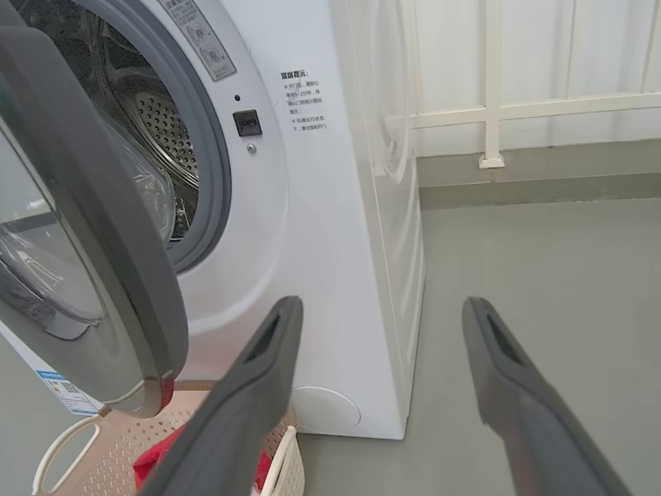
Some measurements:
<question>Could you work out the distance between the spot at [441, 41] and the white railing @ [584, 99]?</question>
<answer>43.5cm</answer>
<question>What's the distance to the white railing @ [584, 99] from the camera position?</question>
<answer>108.4cm</answer>
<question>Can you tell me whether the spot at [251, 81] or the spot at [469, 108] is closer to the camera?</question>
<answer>The spot at [251, 81]</answer>
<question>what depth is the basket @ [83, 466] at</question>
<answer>52.8cm</answer>
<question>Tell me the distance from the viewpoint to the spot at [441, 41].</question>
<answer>115.3cm</answer>
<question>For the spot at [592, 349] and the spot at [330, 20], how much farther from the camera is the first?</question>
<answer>33.3cm</answer>
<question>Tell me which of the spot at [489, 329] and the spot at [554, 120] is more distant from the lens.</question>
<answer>The spot at [554, 120]</answer>
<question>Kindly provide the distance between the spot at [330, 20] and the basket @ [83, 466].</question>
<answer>59.8cm</answer>
